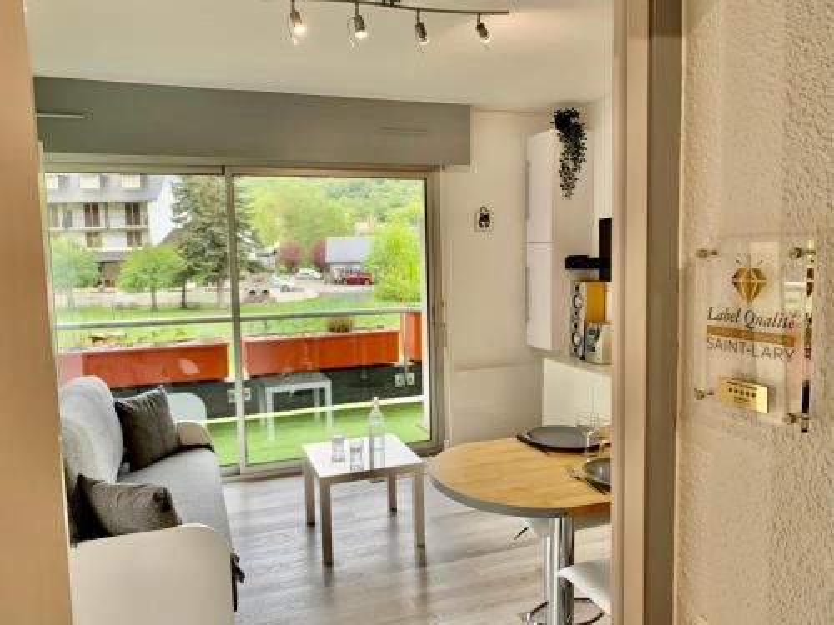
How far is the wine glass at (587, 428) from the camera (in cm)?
248.2
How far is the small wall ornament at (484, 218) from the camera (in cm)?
487.5
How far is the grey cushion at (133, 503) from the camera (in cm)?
226.8
